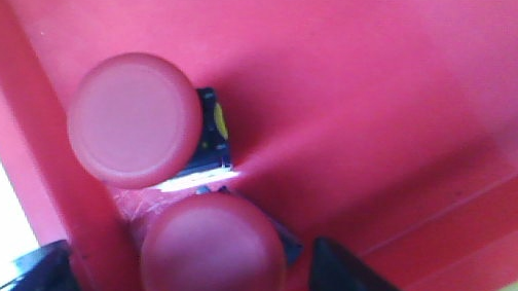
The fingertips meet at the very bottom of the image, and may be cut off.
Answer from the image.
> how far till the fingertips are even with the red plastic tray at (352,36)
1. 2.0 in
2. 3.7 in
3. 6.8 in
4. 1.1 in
2
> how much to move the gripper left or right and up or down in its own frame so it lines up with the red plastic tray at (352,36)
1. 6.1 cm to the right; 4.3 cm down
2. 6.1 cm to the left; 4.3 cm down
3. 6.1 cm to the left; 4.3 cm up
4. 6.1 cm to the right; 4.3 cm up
4
